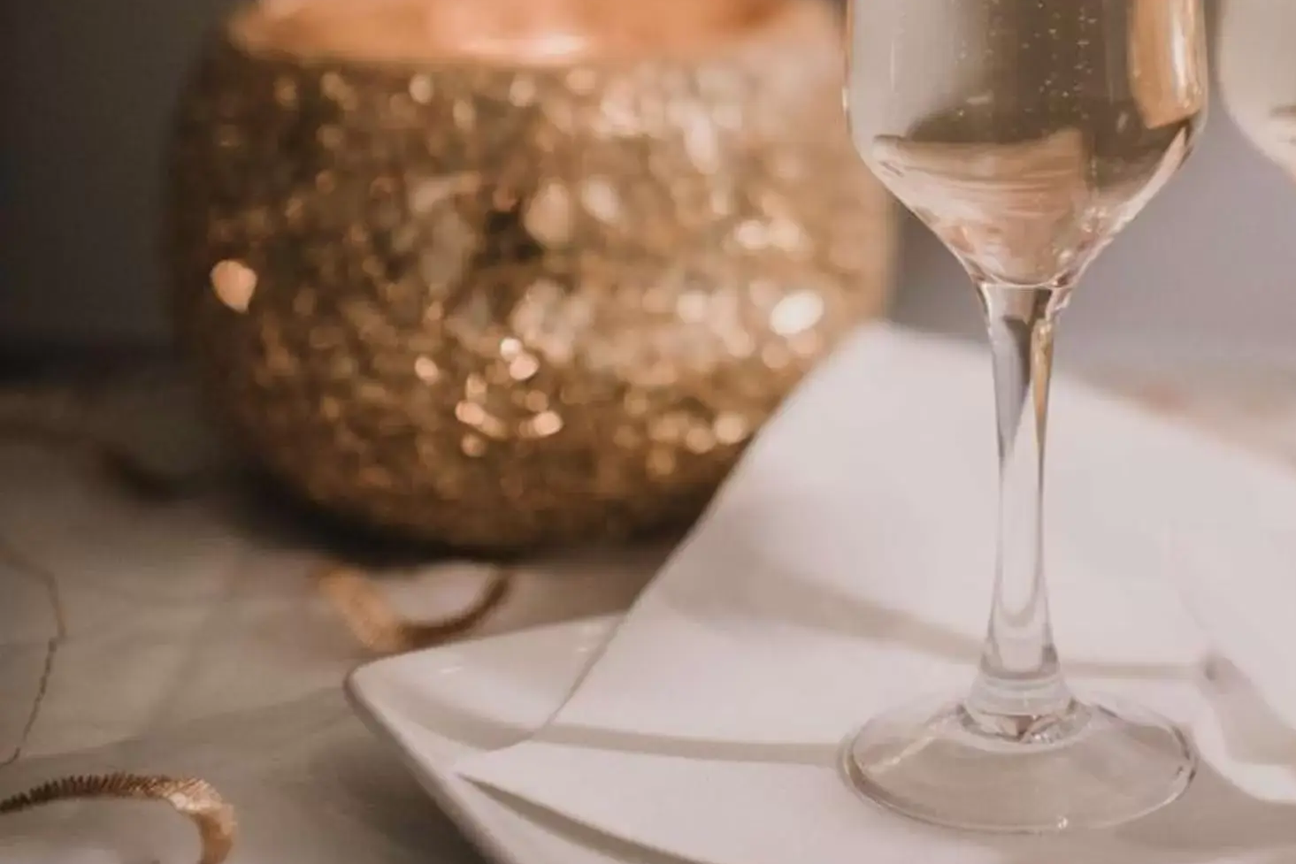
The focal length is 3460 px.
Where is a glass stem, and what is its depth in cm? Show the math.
Pixel: (1019, 532)
Edges: (1019, 288), (1019, 734)
Size in pixels = 734 - 288 = 446 px
Real size: about 7.6 cm
Depth = focal length * real size / size in pixels = 3460 * 7.6 / 446 = 59.0 cm
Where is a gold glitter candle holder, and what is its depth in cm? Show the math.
Pixel: (516, 235)
Edges: (171, 278), (877, 193)
Size in pixels = sqrt((877 - 171)^2 + (278 - 193)^2) = 711 px
Real size: about 14.0 cm
Depth = focal length * real size / size in pixels = 3460 * 14.0 / 711 = 68.1 cm
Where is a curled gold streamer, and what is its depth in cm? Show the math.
Pixel: (391, 620)
Edges: (327, 601), (492, 612)
Size in pixels = sqrt((492 - 327)^2 + (612 - 601)^2) = 165 px
Real size: about 3.2 cm
Depth = focal length * real size / size in pixels = 3460 * 3.2 / 165 = 67.1 cm
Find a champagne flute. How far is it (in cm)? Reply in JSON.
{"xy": [1024, 63], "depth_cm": 56.7}
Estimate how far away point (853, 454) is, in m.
0.677
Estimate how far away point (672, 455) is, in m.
0.687
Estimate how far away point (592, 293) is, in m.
0.676
